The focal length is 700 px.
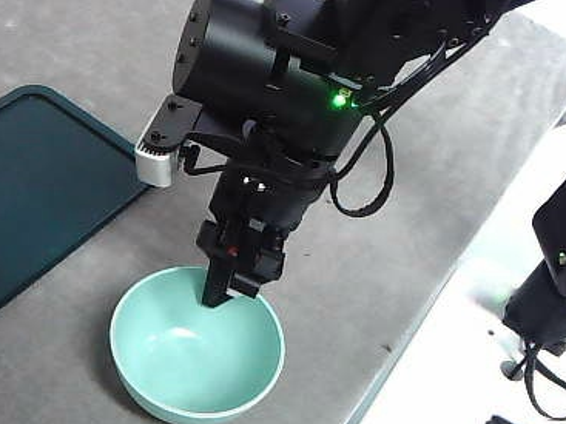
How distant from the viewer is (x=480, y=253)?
2.219 ft

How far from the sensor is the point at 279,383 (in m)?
0.527

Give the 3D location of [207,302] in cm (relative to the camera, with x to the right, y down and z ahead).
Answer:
(-5.5, 6.6, 50.5)

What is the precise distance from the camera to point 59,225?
22.26 inches

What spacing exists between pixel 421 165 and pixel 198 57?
0.424 metres

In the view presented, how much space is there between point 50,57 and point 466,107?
464 millimetres

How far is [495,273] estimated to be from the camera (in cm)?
65.9

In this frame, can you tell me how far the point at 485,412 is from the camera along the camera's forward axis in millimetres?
557

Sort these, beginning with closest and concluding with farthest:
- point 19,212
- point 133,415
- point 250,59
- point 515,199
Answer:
point 250,59 < point 133,415 < point 19,212 < point 515,199

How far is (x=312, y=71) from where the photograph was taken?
1.239 ft

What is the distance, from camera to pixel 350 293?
0.605m

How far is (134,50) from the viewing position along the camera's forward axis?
29.55 inches

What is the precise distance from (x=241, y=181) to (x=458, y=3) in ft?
0.538

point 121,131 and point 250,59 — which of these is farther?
point 121,131

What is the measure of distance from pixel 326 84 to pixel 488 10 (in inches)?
3.31

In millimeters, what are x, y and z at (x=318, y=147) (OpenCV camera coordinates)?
(20, -37, 406)

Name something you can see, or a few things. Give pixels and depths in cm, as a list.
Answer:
- bowl [195,364]: 51.0 cm

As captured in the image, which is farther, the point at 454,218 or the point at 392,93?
the point at 454,218
